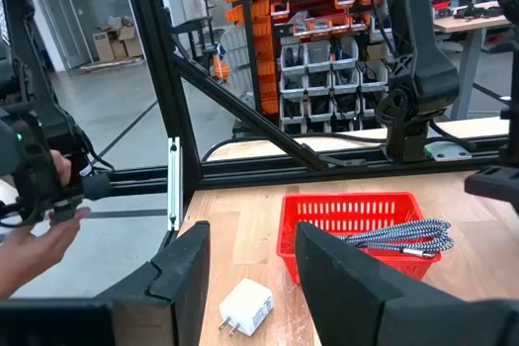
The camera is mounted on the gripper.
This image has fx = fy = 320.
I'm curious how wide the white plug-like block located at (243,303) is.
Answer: About 0.043m
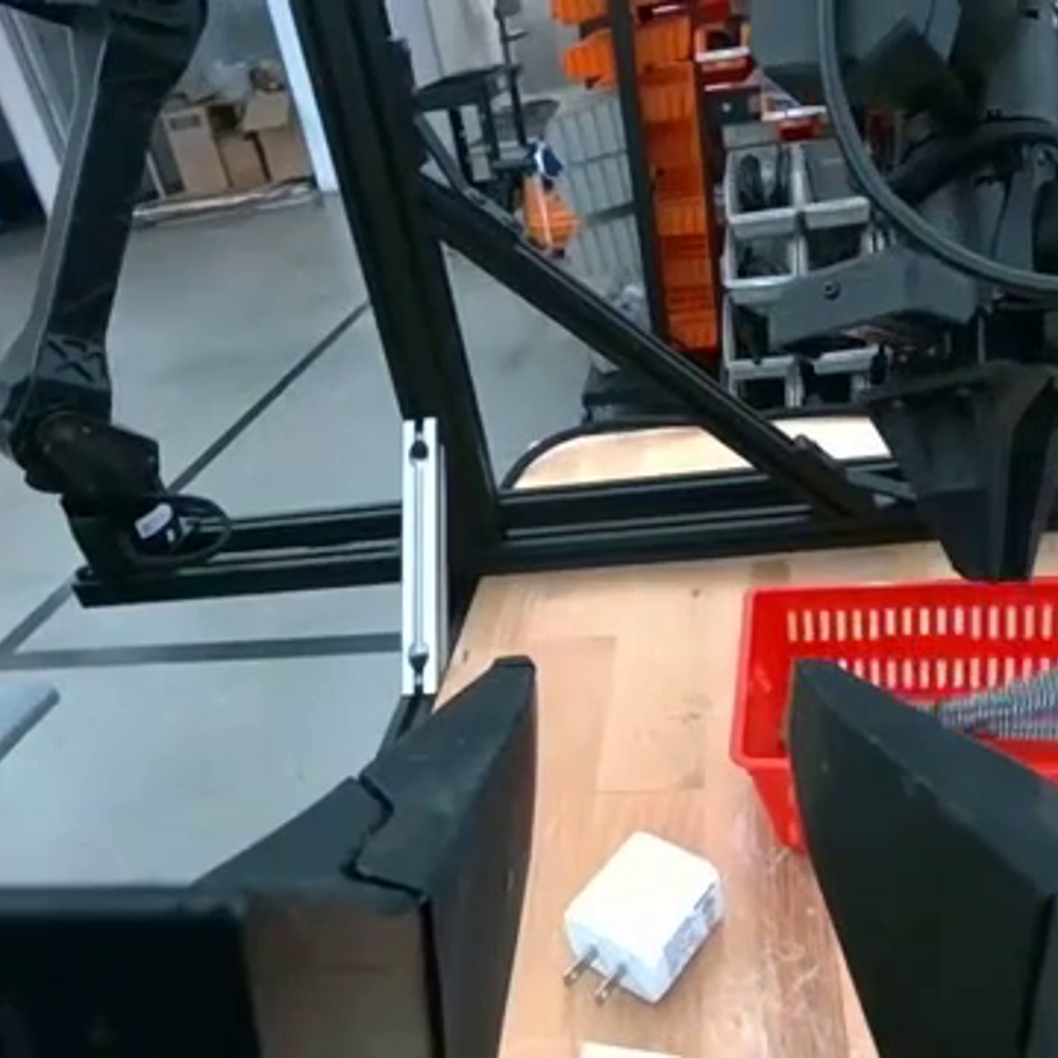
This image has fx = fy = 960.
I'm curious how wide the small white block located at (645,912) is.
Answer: About 0.042m
